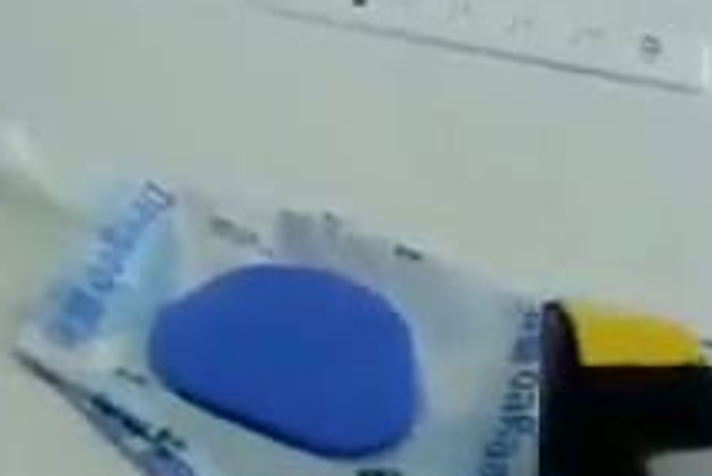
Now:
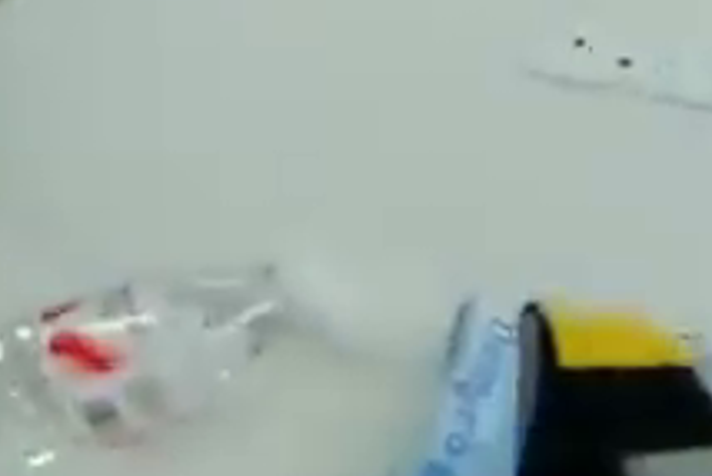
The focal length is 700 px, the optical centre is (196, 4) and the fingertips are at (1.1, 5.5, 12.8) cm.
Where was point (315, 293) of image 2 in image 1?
[29, 166]
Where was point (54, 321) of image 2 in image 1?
out of view
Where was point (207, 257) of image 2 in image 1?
out of view
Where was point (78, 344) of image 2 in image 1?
out of view
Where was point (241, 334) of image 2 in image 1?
out of view
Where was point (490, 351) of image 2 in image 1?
[141, 211]
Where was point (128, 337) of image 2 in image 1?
out of view
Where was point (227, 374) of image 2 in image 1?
out of view
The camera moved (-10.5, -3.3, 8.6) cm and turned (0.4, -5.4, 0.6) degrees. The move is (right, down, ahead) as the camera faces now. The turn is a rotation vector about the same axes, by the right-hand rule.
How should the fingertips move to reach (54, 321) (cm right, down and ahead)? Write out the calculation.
In image 1: out of view, so can't triangulate
Depth ~ 24.7 cm
Right of the camera ~ -5.5 cm
Down from the camera ~ 12.3 cm
Offset = (right, down, depth) - fingertips = (-5.5, 12.3, 24.7) - (1.1, 5.5, 12.8) = (-6.6, 6.8, 11.9) cm
Would closing now pinch that exact spot? no
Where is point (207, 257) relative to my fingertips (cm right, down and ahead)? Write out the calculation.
In image 1: out of view, so can't triangulate
Depth ~ 32.8 cm
Right of the camera ~ 0.5 cm
Down from the camera ~ 12.5 cm
Offset = (right, down, depth) - fingertips = (0.5, 12.5, 32.8) - (1.1, 5.5, 12.8) = (-0.6, 7.0, 20.0) cm
Would closing now pinch that exact spot? no
